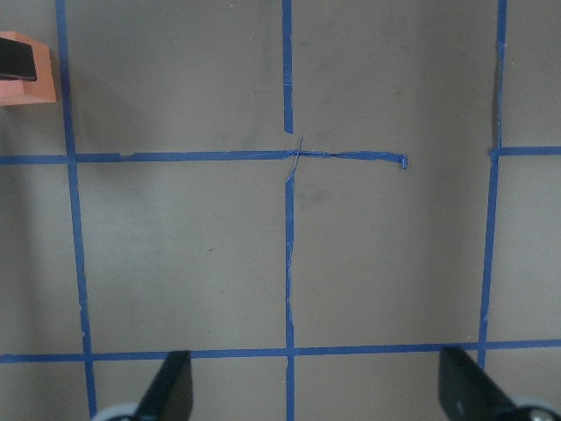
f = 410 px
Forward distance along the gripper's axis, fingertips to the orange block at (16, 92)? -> About 9.2 in.
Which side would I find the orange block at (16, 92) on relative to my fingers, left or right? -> Left.
